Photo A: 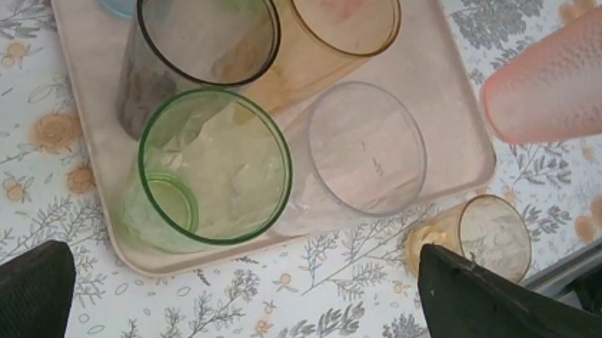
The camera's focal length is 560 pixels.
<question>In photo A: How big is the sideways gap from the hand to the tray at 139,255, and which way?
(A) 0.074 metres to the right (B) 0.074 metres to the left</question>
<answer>(B) 0.074 metres to the left</answer>
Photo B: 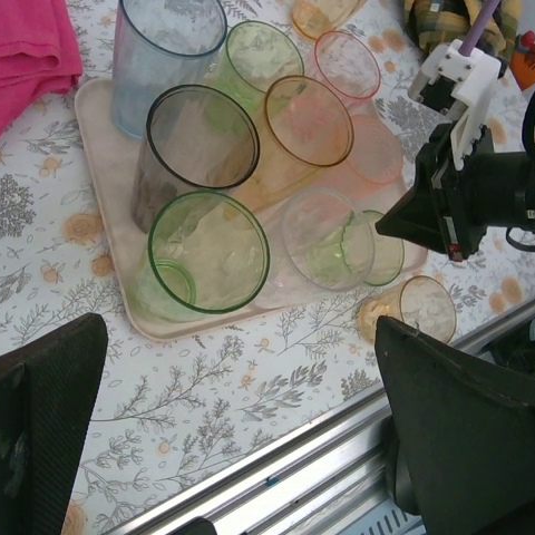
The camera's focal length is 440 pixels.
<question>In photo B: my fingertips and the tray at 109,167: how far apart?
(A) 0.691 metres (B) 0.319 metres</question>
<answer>(B) 0.319 metres</answer>
